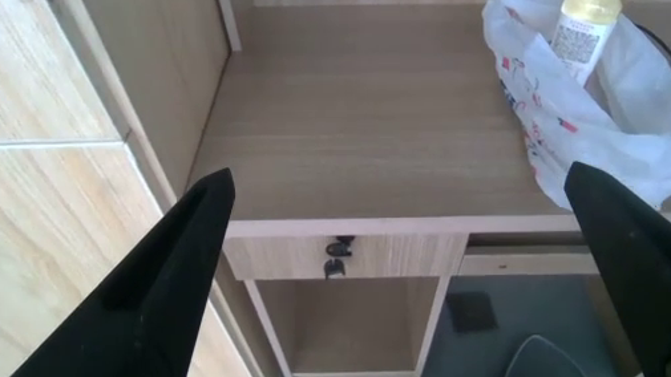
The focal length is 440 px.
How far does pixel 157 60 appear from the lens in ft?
1.393

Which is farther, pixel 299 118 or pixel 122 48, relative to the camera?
pixel 299 118

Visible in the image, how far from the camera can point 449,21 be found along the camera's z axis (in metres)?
0.703

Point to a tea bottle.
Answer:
[586,19]

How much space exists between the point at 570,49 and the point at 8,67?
551 mm

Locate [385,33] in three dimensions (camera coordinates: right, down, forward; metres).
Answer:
(0.080, -0.243, 0.683)

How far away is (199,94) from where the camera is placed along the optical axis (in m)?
0.538

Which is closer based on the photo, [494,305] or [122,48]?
[122,48]

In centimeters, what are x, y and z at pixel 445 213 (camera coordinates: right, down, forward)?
(11.7, 2.6, 45.2)

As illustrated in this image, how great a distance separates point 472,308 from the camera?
109.1 cm

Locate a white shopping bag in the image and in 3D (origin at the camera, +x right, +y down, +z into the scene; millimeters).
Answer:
(603, 117), at (257, -68, 401)

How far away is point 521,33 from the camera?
0.463 metres

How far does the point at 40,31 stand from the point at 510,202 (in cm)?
43.7

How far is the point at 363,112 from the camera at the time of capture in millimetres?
565

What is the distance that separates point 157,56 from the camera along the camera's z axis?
1.394 feet

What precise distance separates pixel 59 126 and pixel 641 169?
0.506 metres

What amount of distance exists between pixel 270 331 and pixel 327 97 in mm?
397

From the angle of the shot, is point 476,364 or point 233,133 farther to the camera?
point 476,364

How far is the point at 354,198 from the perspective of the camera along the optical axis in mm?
469
